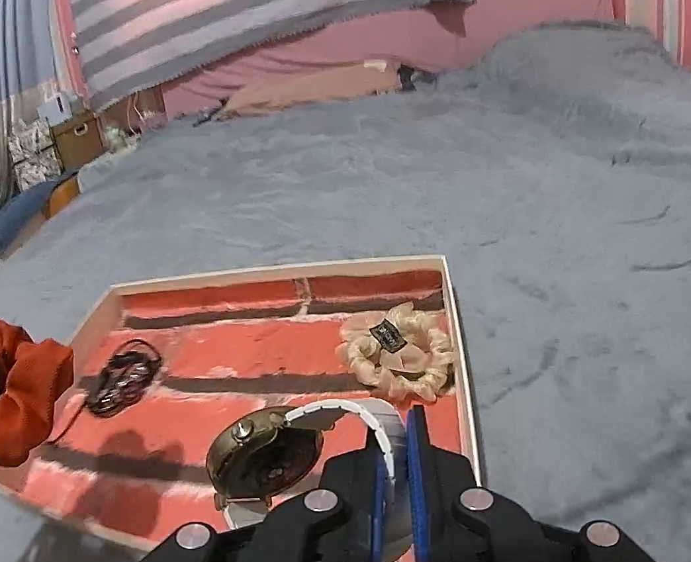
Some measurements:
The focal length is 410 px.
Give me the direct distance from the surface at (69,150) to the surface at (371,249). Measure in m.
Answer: roughly 2.060 m
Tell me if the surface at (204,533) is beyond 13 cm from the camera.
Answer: no
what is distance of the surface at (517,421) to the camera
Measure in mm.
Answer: roughly 221 mm
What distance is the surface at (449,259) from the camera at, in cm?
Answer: roughly 38.0 cm
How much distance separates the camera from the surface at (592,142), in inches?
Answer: roughly 22.5 in
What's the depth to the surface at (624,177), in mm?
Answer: roughly 453 mm
